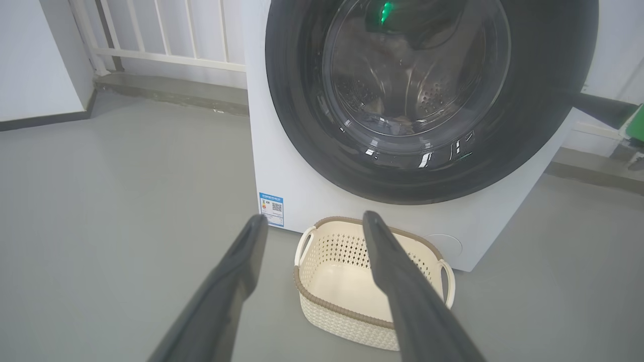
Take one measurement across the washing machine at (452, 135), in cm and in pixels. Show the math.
True span ≈ 60.3 cm
Edges: (251, 135), (566, 135)
Span in the image = 566 - 251 = 315 px
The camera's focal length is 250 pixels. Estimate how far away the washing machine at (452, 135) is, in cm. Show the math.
Distance from the camera = focal length · true span / span in the image = 250 · 60.3 / 315 = 47.9 cm
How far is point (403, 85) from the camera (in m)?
0.46
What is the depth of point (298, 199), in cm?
63.1
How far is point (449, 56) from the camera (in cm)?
40.0
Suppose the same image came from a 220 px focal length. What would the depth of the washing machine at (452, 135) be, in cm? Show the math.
Distance from the camera = focal length · true span / span in the image = 220 · 60.3 / 315 = 42.1 cm
